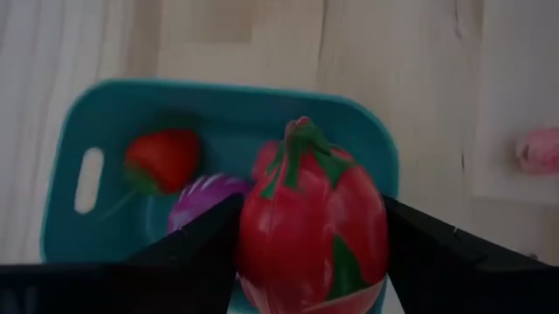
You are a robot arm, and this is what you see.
If the goal is to get the red strawberry at (162,160) farther from the photo's vertical midline, should I tap its right or left side? Answer in JSON. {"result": "right"}
To remove the red strawberry at (162,160) from the shot by discarding one half, right or left, which half goes? Answer in JSON. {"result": "left"}
